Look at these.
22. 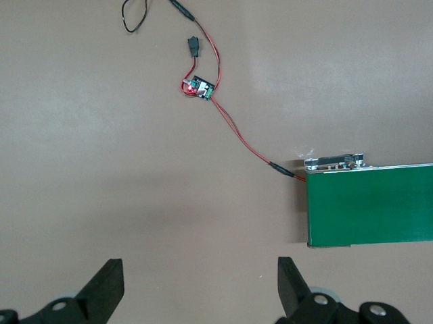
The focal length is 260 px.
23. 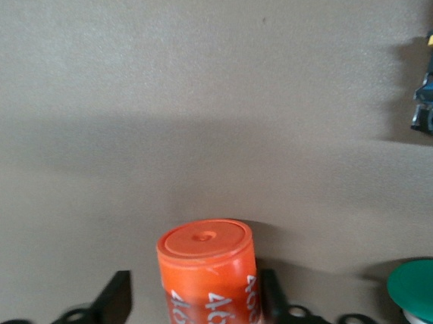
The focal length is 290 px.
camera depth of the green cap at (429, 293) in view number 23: 13 cm
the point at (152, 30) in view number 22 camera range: 55 cm
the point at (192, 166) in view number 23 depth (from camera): 16 cm
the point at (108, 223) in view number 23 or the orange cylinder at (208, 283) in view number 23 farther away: The point at (108, 223) in view number 23
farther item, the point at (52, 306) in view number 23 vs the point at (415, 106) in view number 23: The point at (52, 306) in view number 23
